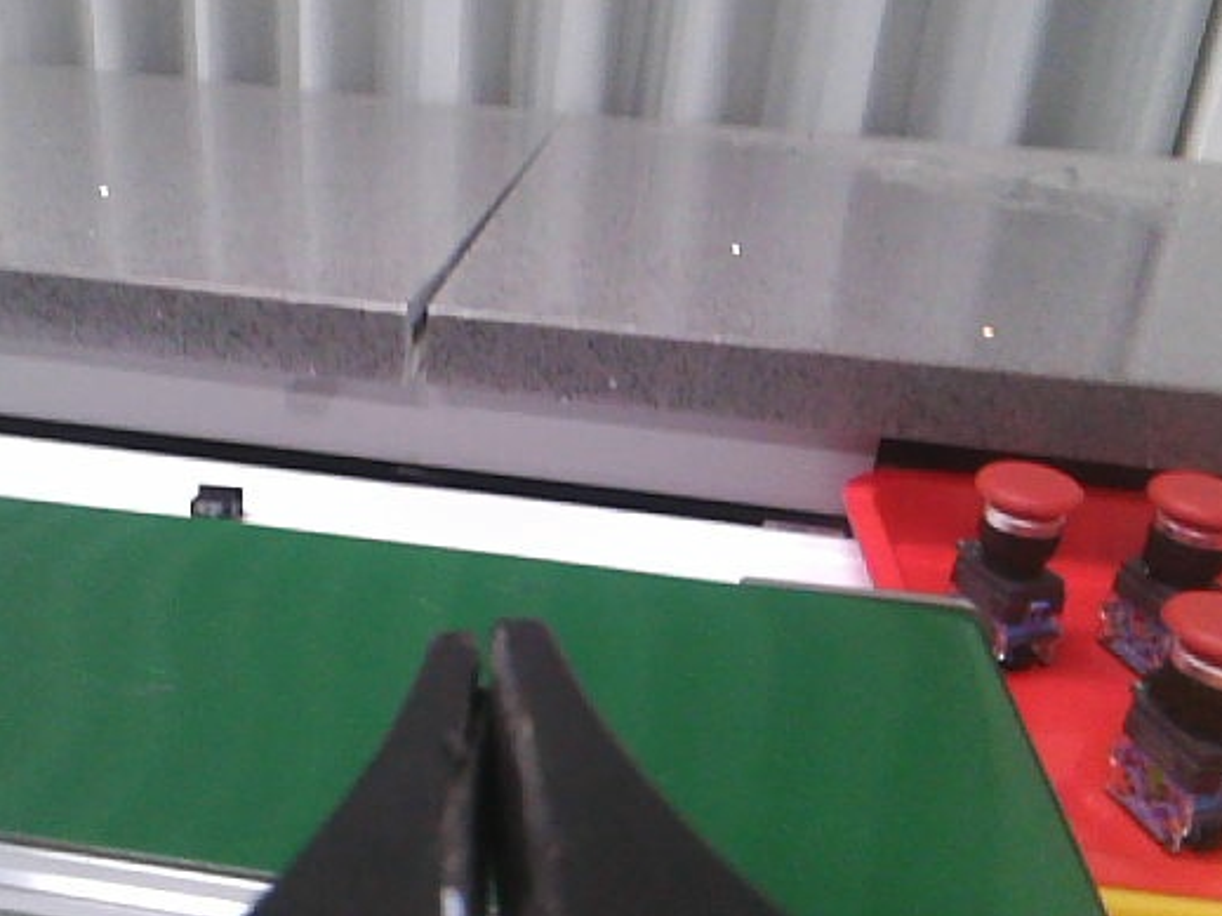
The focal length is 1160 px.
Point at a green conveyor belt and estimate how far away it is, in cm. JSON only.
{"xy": [147, 686], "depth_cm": 31.6}
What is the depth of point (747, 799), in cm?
28.9
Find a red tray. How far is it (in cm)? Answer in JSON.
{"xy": [912, 516], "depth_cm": 54.2}
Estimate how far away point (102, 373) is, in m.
0.594
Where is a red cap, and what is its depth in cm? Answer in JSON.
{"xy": [1204, 615], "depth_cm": 36.4}
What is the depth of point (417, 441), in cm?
58.3
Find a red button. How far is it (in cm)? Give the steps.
Pixel: (1027, 488)
Edges: (978, 490), (1081, 490)
Apparent size = 1081 − 978 = 103 px
True size ≈ 3.7 cm
Depth = focal length × true size / apparent size = 1160 × 3.7 / 103 = 41.7 cm
